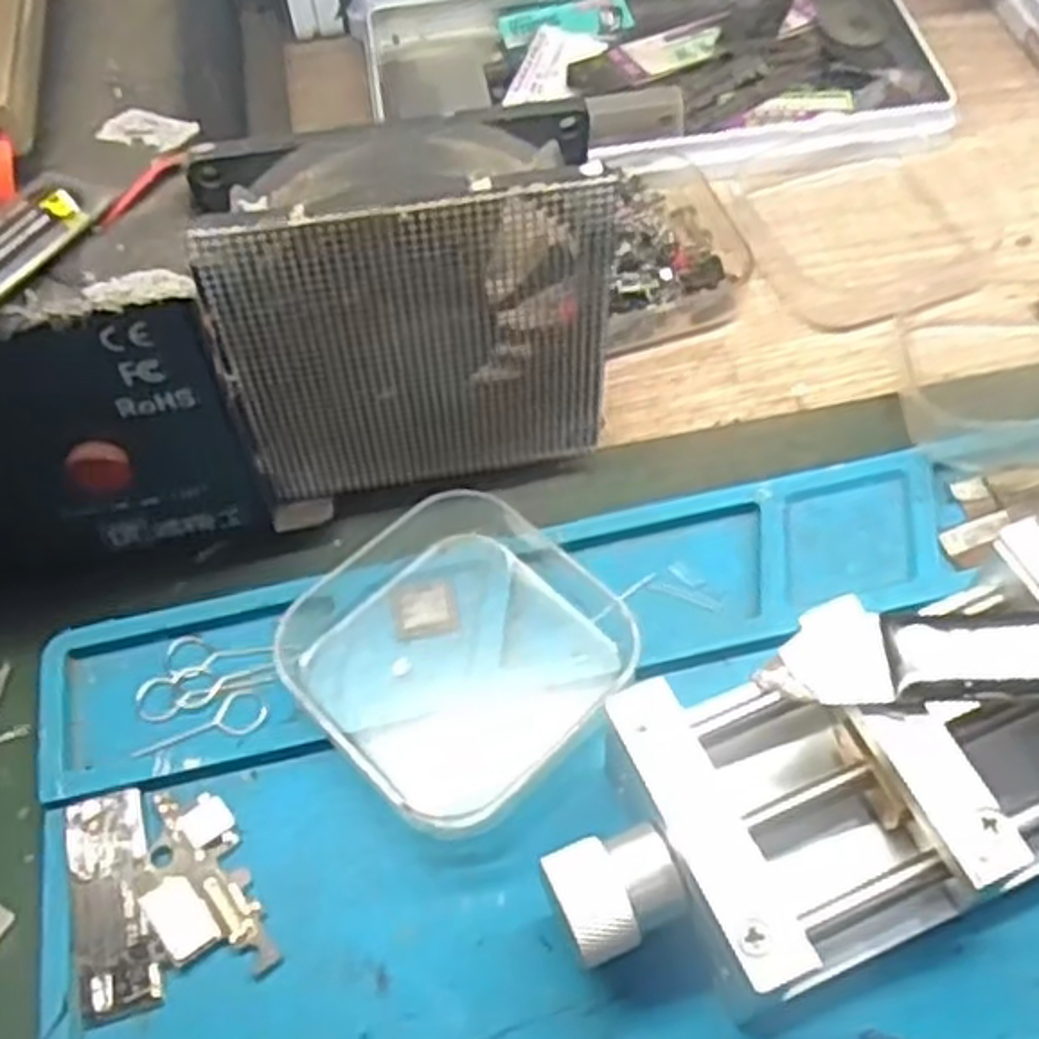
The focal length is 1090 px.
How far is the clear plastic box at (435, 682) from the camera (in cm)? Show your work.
Edge pixels: (350, 762), (568, 554)
True span ≈ 6.5 cm
Span in the image = √((568 − 350)² + (762 − 554)²) = 301 px
Depth = focal length × true span ÷ span in the image = 1090 × 6.5 ÷ 301 = 23.5 cm
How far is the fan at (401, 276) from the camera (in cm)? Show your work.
Edge pixels: (188, 258), (612, 258)
True span ≈ 9.3 cm
Span in the image = 612 − 188 = 424 px
Depth = focal length × true span ÷ span in the image = 1090 × 9.3 ÷ 424 = 23.9 cm
